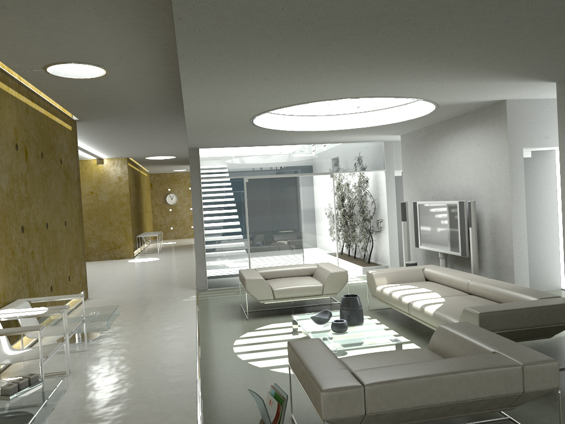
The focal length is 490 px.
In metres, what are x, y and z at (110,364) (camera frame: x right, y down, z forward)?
(-1.82, 1.61, 5.15)

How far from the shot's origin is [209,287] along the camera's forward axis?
30.7 ft

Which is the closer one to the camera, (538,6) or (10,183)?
(538,6)

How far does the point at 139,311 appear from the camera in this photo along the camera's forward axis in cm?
776

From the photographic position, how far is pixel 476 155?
673 centimetres

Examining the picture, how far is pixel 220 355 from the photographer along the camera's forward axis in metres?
5.24

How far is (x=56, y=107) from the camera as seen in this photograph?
7.77 m

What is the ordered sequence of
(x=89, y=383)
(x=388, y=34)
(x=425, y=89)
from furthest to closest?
(x=425, y=89)
(x=89, y=383)
(x=388, y=34)

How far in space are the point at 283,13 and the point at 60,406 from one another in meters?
3.59

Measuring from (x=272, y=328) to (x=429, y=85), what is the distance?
3.45 meters

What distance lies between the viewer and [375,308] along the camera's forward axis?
6.97 metres

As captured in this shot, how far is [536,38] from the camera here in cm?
361

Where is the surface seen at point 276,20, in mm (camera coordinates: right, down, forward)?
(-35, -1148, 2929)

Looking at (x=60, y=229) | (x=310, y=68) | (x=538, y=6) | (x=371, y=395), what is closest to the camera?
(x=371, y=395)

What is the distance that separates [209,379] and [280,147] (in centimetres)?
578

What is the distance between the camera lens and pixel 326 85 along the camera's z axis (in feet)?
15.5

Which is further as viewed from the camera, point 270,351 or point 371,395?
point 270,351

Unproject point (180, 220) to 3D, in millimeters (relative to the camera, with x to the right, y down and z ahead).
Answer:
(-5028, 393, 24039)

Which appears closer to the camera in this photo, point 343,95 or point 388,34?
point 388,34

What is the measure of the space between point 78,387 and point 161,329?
2.01m

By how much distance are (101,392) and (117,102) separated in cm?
479

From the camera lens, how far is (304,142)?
30.9ft

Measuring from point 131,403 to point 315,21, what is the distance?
10.9 ft
